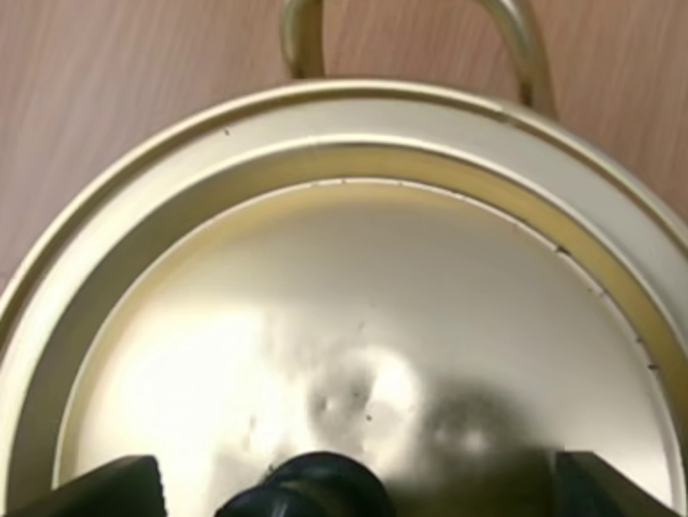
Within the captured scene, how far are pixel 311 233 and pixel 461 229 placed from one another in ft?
0.099

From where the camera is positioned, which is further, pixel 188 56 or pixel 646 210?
pixel 188 56

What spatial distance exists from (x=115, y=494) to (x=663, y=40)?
185 millimetres

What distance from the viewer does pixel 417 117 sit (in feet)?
0.443

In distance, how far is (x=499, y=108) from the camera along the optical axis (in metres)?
0.130

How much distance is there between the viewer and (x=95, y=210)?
0.496ft

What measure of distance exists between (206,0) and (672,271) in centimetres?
19.3

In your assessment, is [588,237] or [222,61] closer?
[588,237]

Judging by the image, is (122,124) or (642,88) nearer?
(642,88)

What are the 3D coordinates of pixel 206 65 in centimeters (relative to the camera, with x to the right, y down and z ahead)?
(-4.6, -6.5, 24.9)

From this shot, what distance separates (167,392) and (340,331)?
0.128 ft

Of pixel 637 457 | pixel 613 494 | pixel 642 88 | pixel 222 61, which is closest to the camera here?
pixel 613 494

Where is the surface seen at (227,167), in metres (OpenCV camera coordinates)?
(-0.023, -0.018, 0.145)

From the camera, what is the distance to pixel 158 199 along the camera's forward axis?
0.483 feet

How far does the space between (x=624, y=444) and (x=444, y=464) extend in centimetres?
3.4

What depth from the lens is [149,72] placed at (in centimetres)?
25.6

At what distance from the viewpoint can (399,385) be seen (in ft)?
0.429

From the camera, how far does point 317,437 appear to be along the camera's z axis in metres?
0.133

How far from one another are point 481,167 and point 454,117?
0.035 ft

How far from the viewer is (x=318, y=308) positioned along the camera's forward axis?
0.453 feet

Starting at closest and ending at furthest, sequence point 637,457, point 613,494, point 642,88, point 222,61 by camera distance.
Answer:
point 613,494 < point 637,457 < point 642,88 < point 222,61

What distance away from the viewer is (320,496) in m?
0.111

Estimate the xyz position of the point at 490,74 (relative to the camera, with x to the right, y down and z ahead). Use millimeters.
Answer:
(45, -56, 213)
